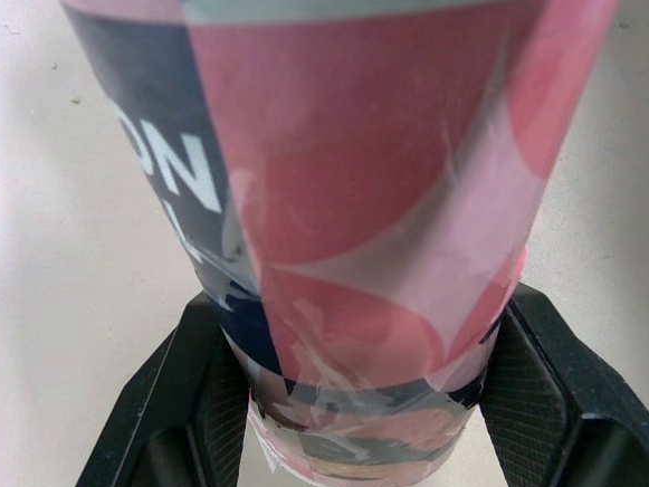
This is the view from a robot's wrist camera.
Query: The spot at [493, 399] is how far from the camera?
Result: 7.5 cm
Query: From the camera's point of view, is the spot at [273, 448] more than 4 cm away? (yes/no)
Result: yes
Query: Work out how far the spot at [211, 383] is from the spot at [493, 399].
Result: 4.8 cm
Query: Work out how far the spot at [234, 462] is from the camera's viewpoint.
Result: 7.2 cm
Query: Could you check if the spot at [381, 335] is closer to the camera than 10 cm? (yes/no)
Result: yes
Query: In terms of depth, which comes first from the camera: the spot at [507, 360] or the spot at [522, 59]?
Result: the spot at [522, 59]
Query: Say the depth of the spot at [211, 383].
Result: 6.3 cm
